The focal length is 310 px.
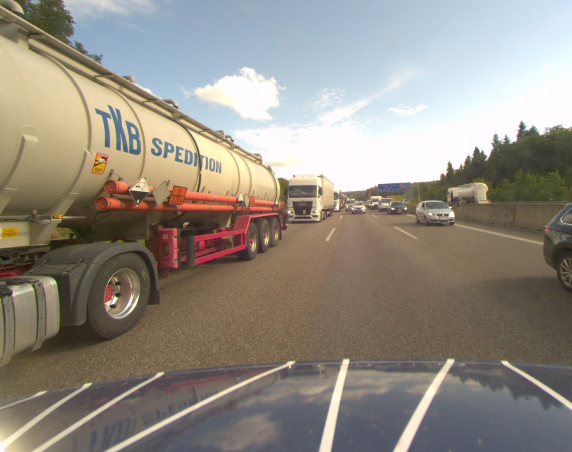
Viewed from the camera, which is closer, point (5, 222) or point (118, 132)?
point (5, 222)

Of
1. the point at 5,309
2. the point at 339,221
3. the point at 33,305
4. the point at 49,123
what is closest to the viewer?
the point at 5,309

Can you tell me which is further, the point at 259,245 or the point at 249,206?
the point at 259,245

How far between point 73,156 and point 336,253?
740 cm

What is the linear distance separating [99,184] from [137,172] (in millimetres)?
604

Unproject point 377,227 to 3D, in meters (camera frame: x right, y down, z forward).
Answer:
(5.67, 0.11, 18.05)

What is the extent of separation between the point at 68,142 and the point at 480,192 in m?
47.5

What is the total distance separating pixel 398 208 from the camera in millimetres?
32131

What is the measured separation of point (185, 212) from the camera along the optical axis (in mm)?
6079

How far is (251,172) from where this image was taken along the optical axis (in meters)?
9.84

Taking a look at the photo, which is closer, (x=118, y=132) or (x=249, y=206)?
(x=118, y=132)

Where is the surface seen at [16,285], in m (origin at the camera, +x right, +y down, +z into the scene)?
(-2.84, 0.62, 4.10)

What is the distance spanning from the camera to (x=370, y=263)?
320 inches

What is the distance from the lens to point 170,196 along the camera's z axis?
5.78m

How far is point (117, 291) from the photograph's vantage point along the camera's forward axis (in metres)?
4.44

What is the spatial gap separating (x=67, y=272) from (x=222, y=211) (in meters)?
4.45

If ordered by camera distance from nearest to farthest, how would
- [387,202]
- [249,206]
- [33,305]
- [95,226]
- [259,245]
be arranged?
[33,305] → [95,226] → [249,206] → [259,245] → [387,202]

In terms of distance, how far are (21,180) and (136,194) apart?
118cm

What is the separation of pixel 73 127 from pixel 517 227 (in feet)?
54.0

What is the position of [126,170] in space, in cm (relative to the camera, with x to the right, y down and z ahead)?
(-205, -76, 463)

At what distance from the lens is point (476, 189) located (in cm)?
4057

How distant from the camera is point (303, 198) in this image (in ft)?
78.1

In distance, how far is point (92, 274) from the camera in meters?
3.88
